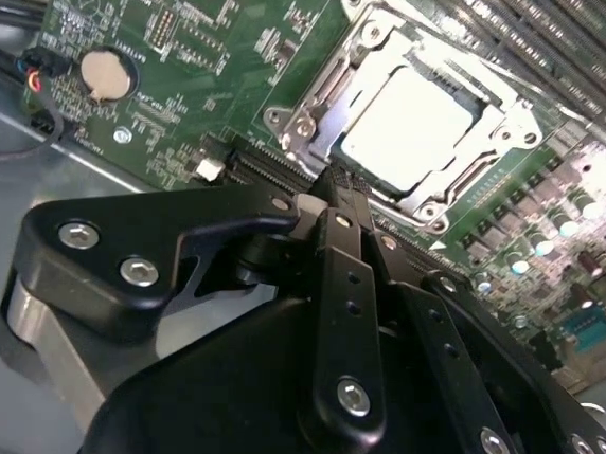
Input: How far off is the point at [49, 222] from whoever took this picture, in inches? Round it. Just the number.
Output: 3
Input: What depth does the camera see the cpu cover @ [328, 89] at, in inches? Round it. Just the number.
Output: 6
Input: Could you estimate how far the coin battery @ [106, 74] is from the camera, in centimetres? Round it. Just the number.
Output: 17
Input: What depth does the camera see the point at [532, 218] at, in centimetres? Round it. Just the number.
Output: 20
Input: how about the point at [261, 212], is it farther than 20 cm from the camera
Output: no
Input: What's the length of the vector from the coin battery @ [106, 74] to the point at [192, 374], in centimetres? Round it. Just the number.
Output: 15
